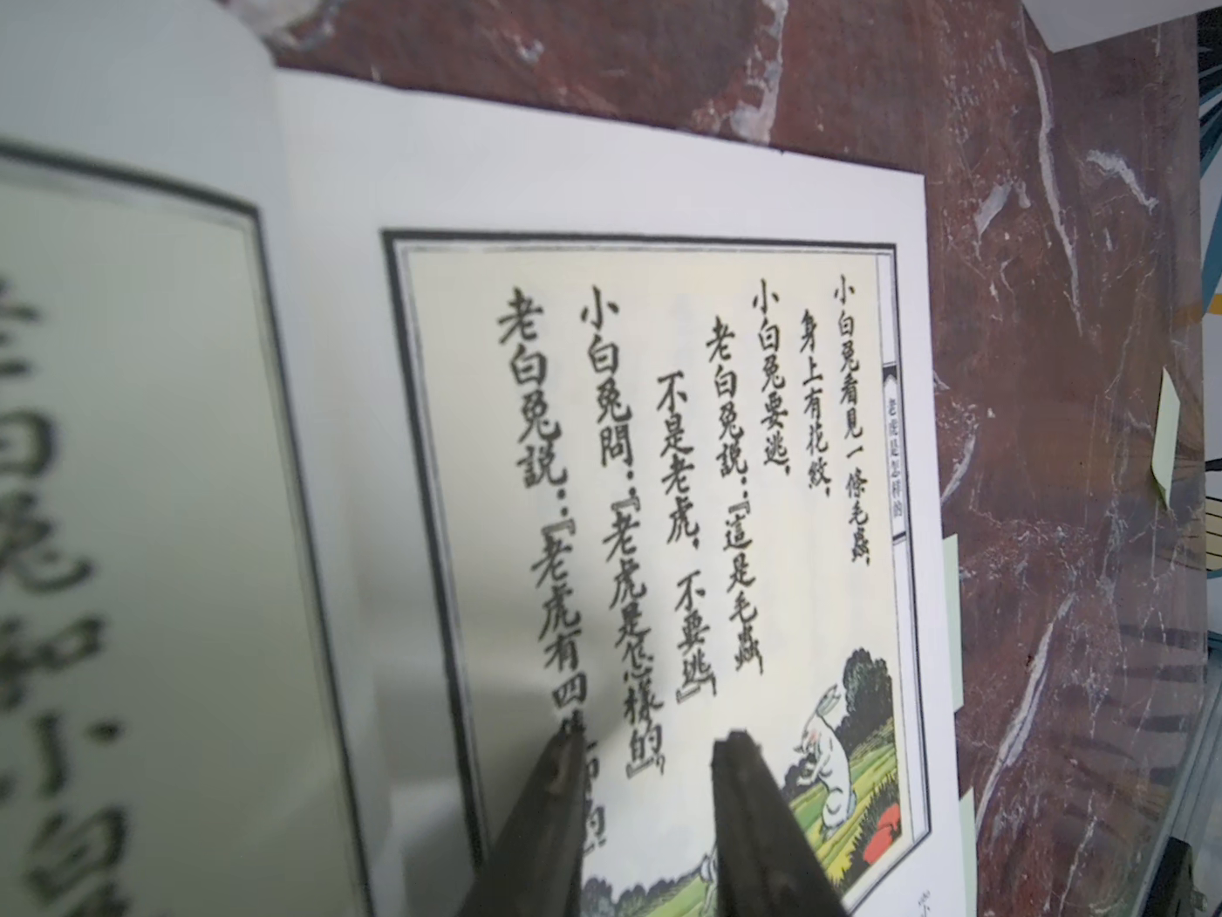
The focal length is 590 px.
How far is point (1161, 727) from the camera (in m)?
0.377
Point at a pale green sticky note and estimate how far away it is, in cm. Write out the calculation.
Pixel: (954, 584)
Endpoints: (949, 537), (959, 708)
Size in the image = sqrt((959 - 949)^2 + (708 - 537)^2) = 171 px
Physical size: about 5.5 cm
Distance from the camera = focal length * physical size / size in the image = 590 * 5.5 / 171 = 19.0 cm
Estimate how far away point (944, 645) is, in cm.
18.2
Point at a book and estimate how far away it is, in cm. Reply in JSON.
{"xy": [372, 431], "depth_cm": 7.7}
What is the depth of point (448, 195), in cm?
8.5
